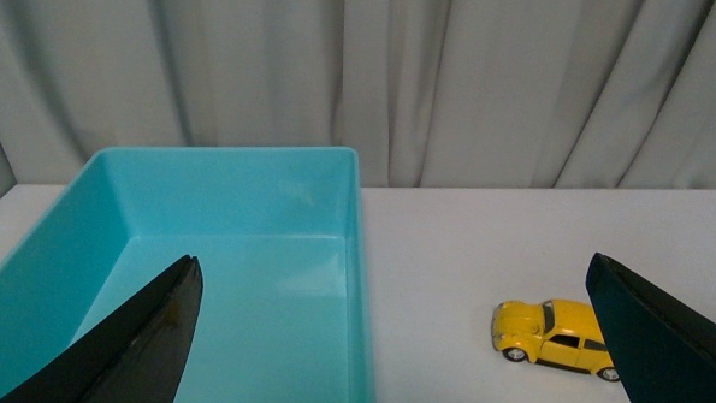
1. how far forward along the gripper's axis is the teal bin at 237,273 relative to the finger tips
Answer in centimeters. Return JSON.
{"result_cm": 25.3}
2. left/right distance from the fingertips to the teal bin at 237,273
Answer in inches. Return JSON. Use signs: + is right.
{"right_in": -4.2}
